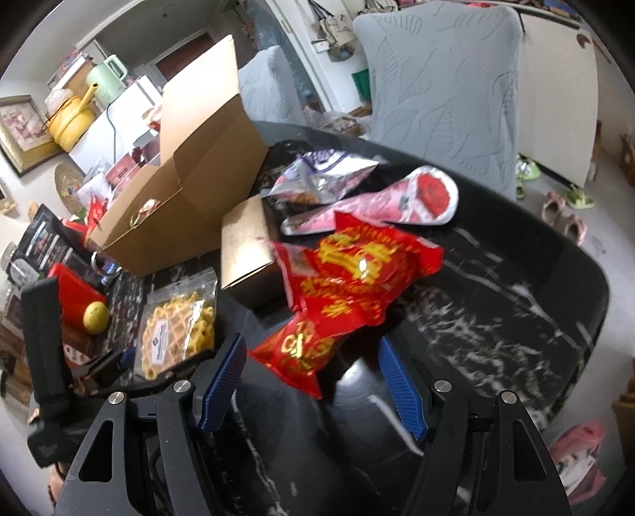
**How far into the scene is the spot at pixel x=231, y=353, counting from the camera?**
95mm

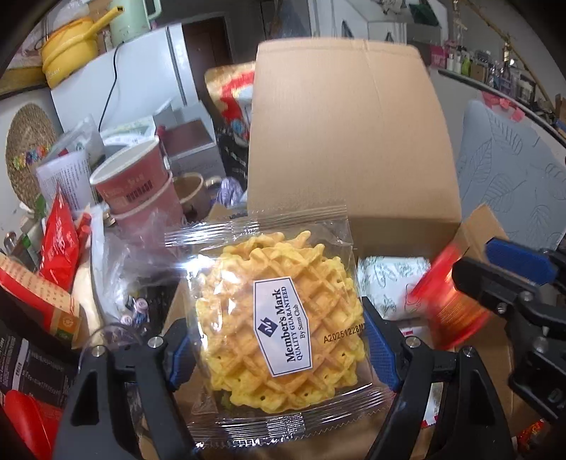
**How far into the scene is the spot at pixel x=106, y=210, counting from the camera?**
164mm

